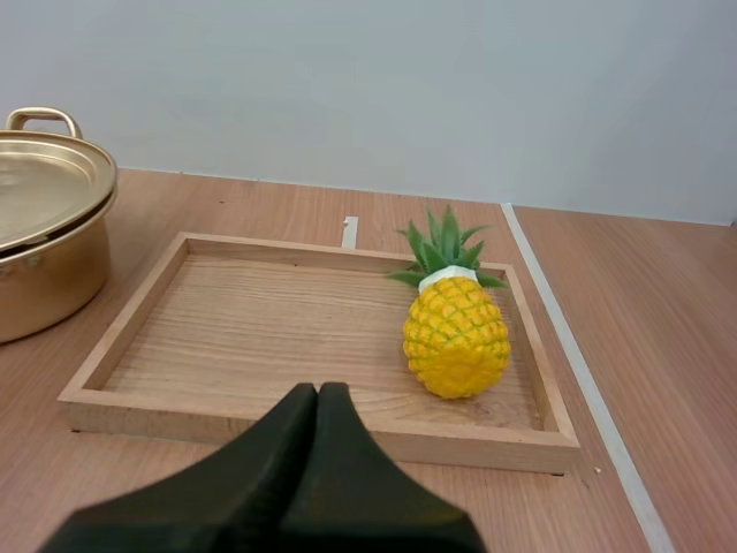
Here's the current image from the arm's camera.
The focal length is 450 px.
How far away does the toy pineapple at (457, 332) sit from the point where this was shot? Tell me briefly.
22.8 cm from the camera.
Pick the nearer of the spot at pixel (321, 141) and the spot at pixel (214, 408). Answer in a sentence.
It's the spot at pixel (214, 408).
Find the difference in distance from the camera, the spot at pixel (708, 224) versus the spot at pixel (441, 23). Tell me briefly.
Around 11.8 cm, I think.
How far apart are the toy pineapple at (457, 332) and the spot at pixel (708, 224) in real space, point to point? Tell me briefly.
Best guess: 44.7 cm.
